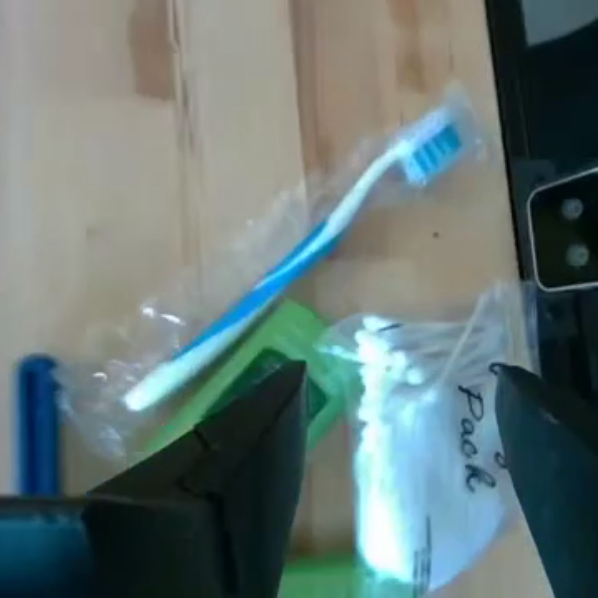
Operator: fingertips to the white swab packet near (402, 449), forward component along the approach axis only (inches)?
Robot: 1.6 inches
Operator: wrist camera: gripper needs up or down to point at the white swab packet near (402, 449)?
Robot: down
